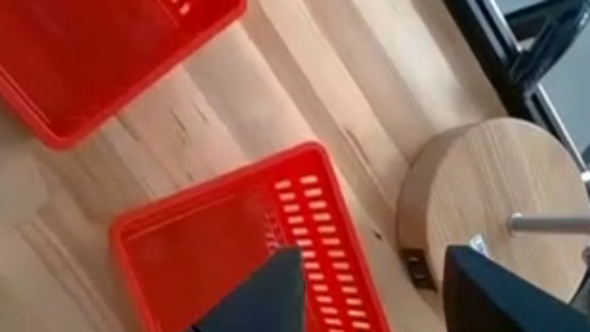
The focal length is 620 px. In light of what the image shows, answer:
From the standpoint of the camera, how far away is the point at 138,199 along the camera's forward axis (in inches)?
12.83

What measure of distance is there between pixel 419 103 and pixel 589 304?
197 mm

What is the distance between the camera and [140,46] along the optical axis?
32.9cm

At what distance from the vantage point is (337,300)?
34.3 centimetres

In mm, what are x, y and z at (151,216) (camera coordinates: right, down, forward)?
(-68, 24, 300)

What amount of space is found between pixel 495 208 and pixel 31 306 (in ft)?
0.89

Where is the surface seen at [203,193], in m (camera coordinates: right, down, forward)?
(-0.042, 0.013, 0.286)

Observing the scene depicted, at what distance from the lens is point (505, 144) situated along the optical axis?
39.7 centimetres

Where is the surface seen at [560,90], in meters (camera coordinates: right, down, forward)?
(0.723, -0.205, 1.652)

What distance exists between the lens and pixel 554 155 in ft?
1.36

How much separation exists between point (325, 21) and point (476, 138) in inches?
4.73

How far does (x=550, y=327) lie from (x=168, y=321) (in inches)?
10.99

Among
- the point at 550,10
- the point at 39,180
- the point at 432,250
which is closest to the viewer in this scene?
the point at 39,180

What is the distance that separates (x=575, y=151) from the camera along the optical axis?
0.44 meters

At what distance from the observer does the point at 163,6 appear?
0.33 m

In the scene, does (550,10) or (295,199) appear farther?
(550,10)

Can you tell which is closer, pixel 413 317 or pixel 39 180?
pixel 39 180

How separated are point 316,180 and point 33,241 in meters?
0.14

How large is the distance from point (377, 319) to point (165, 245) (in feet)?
0.39

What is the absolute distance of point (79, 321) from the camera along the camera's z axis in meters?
0.31

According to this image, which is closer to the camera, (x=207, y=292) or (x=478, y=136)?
(x=207, y=292)

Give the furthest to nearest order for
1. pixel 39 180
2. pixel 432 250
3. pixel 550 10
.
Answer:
pixel 550 10 → pixel 432 250 → pixel 39 180

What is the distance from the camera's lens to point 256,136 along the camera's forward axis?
359 millimetres
